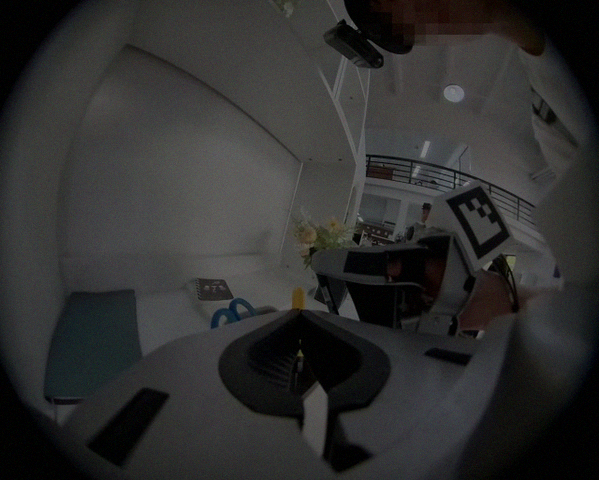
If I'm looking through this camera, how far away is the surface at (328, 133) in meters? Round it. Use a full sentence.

The surface at (328, 133) sits 0.35 m from the camera.

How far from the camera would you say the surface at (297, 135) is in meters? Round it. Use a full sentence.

From where the picture was taken, the surface at (297, 135) is about 0.40 m away.

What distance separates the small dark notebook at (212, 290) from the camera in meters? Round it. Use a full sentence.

The camera is separated from the small dark notebook at (212, 290) by 0.30 m.

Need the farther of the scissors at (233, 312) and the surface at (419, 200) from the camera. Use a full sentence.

Looking at the scissors at (233, 312) and the surface at (419, 200), the one further back is the surface at (419, 200).

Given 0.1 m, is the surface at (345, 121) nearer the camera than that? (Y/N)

N.

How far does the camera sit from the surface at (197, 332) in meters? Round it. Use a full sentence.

The surface at (197, 332) appears at a camera distance of 0.19 m.

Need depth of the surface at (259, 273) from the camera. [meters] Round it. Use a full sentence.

In camera coordinates, the surface at (259, 273) has a depth of 0.51 m.

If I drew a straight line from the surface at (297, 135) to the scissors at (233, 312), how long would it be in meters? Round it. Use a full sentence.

The segment joining the surface at (297, 135) and the scissors at (233, 312) has a length of 0.50 m.

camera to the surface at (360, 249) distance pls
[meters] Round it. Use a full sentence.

The surface at (360, 249) has a depth from the camera of 0.12 m.

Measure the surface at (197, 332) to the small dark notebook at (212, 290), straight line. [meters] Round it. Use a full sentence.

The surface at (197, 332) and the small dark notebook at (212, 290) are 0.12 m apart.

